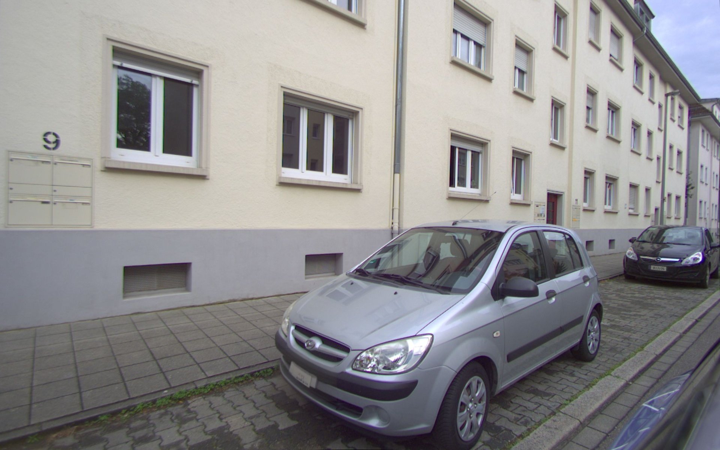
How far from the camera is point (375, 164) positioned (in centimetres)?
752

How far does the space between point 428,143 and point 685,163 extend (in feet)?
93.0

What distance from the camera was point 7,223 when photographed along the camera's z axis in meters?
4.07

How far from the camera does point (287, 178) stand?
6.15 metres

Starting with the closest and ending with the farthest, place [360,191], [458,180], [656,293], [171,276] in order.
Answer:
[171,276]
[360,191]
[656,293]
[458,180]

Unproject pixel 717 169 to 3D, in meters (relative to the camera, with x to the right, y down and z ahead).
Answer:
(35.41, -4.79, 36.40)

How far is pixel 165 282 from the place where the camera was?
5.20 meters

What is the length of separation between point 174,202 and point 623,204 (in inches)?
742

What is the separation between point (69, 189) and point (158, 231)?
3.45 feet

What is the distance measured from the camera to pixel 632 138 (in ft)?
59.8

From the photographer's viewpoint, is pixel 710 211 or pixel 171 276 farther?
pixel 710 211

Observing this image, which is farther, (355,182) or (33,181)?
(355,182)

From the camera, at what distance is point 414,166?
7942mm

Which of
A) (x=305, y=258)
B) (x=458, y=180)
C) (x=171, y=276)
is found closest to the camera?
(x=171, y=276)

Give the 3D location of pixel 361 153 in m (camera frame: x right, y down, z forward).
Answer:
(0.12, -1.25, 7.22)

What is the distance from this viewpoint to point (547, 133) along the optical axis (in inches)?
467

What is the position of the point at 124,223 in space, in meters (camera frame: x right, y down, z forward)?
(-2.95, 0.03, 4.76)

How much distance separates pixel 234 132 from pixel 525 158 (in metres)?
9.14

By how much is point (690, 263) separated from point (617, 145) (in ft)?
30.3

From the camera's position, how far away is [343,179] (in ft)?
23.8

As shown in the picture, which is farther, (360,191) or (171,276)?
(360,191)

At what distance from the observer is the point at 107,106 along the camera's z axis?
4593 millimetres

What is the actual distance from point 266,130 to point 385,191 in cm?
281
